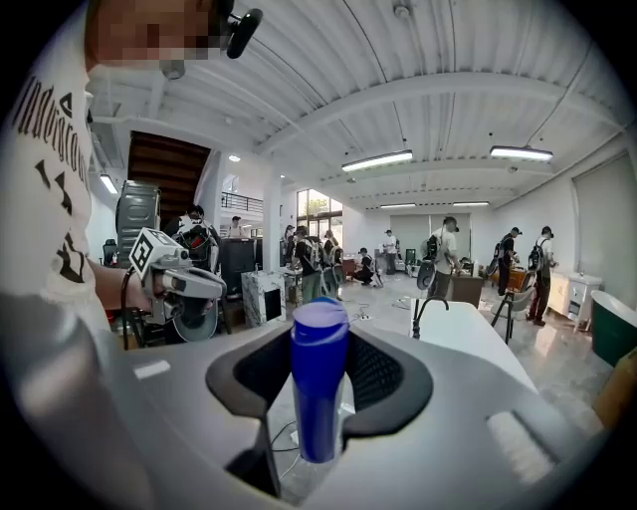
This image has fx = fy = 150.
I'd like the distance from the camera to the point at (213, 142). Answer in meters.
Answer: Roughly 1.587 m.
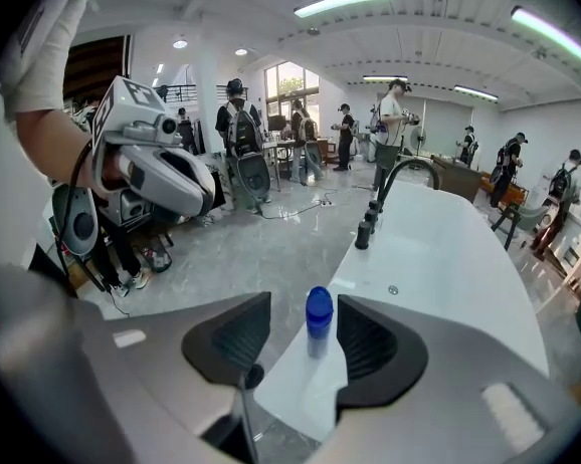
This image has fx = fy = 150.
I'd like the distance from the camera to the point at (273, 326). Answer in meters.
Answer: Roughly 0.827 m.
